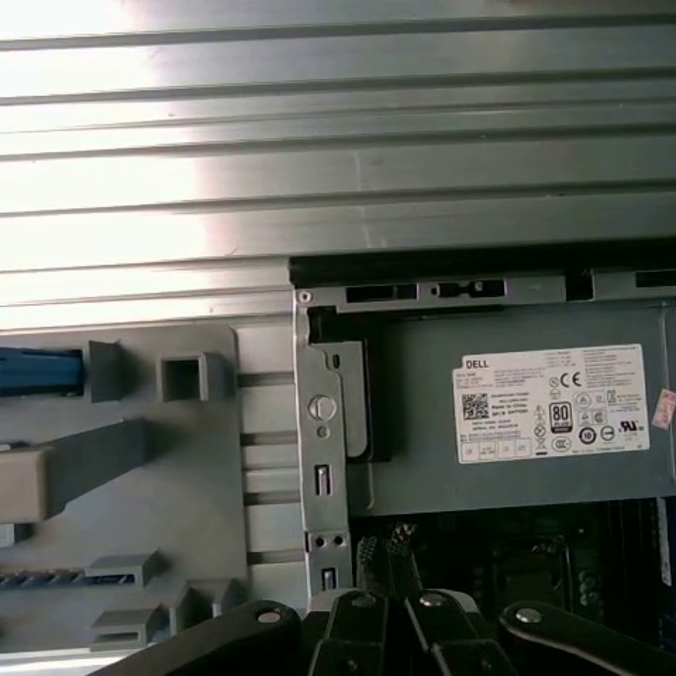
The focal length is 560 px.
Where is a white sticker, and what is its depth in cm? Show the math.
Location: (547, 402)
Edge pixels: (455, 410), (646, 397)
Span in the image = sqrt((646 - 455)^2 + (410 - 397)^2) = 191 px
True span ≈ 7.7 cm
Distance from the camera = focal length * true span / span in the image = 560 * 7.7 / 191 = 22.6 cm
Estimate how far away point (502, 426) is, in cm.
22.0
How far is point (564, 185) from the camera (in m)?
0.385
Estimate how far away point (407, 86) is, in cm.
38.4
